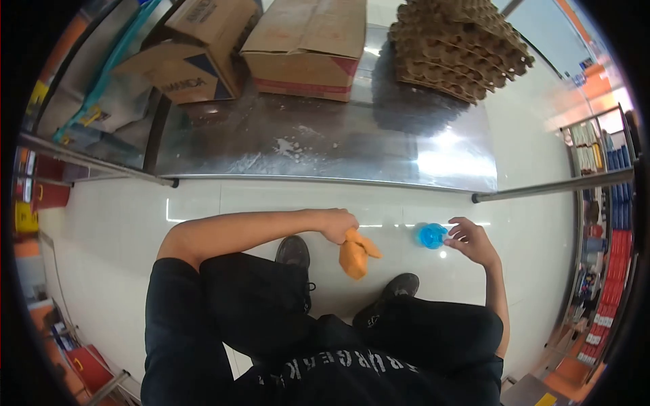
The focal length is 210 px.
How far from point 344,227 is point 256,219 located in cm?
17.6

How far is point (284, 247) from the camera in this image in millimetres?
575

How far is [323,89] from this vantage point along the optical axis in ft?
1.48

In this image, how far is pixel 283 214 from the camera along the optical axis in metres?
0.32

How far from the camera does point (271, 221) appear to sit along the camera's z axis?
29.6 centimetres

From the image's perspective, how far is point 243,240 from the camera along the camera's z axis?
0.846ft

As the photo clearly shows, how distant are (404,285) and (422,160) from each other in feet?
2.97

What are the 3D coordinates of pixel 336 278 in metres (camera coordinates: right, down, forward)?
(0.022, 0.239, 0.653)

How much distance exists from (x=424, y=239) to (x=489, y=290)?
331 mm

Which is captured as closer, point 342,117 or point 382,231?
point 342,117

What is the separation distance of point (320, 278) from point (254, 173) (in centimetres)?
37.7

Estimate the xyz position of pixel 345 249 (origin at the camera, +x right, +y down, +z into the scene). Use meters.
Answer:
(0.033, 0.094, 0.446)

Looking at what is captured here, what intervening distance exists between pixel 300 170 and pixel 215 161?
0.24 metres

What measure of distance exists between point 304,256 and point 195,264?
398 millimetres

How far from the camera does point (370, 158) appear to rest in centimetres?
151.8

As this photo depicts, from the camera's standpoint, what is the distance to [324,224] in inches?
14.11

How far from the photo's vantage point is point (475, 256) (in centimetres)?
33.4

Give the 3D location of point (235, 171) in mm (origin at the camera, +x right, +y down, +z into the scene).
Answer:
(-244, -91, 492)

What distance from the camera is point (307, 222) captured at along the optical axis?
0.34m

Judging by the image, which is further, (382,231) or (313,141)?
(382,231)
